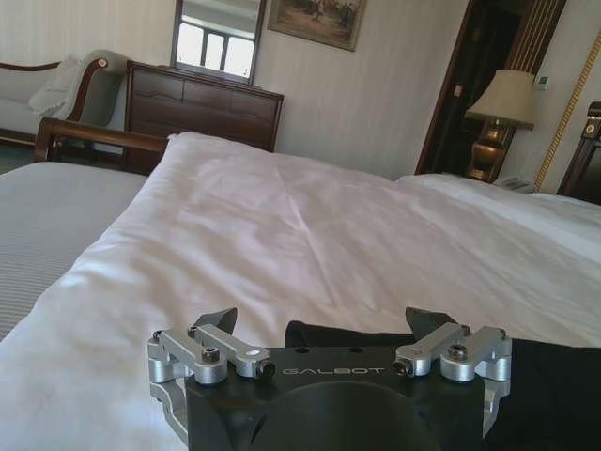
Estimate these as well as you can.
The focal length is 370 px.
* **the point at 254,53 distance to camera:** 10.3 ft
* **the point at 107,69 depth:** 7.9 ft
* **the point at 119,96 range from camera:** 9.8 ft
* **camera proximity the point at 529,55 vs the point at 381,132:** the point at 529,55
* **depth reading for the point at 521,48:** 8.6 ft
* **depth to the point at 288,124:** 11.3 ft
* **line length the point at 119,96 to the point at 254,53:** 3.8 ft
